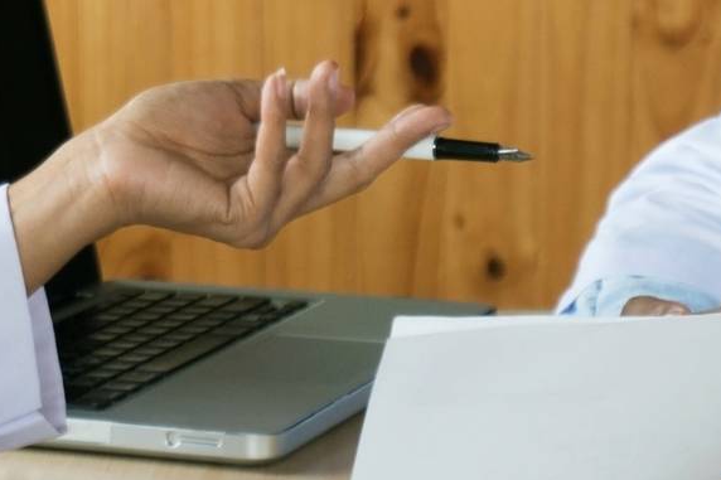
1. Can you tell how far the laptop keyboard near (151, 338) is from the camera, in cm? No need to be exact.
Looks like 142 cm.
